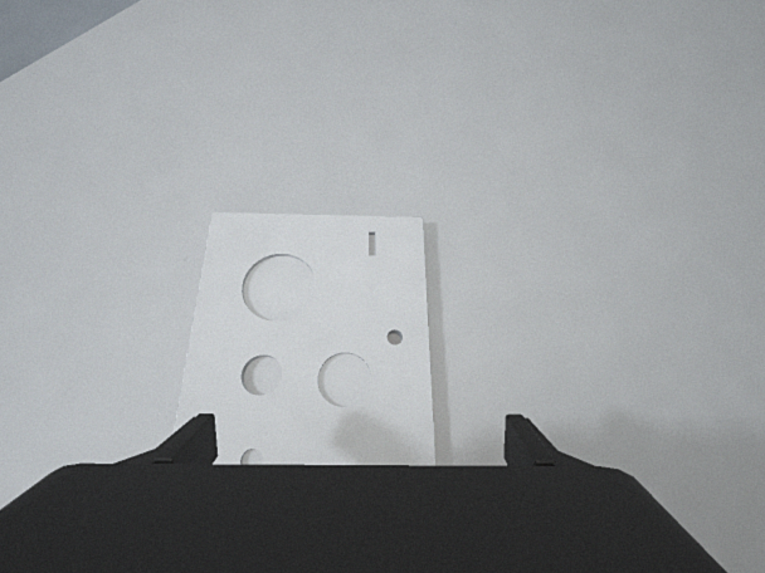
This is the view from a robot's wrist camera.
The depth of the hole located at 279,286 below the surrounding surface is 0.3 centimetres.
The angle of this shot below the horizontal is 68 deg.
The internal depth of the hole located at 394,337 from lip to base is 0.9 centimetres.
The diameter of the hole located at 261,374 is 2.2 centimetres.
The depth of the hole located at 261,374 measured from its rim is 0.5 centimetres.
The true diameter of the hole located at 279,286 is 4.3 centimetres.
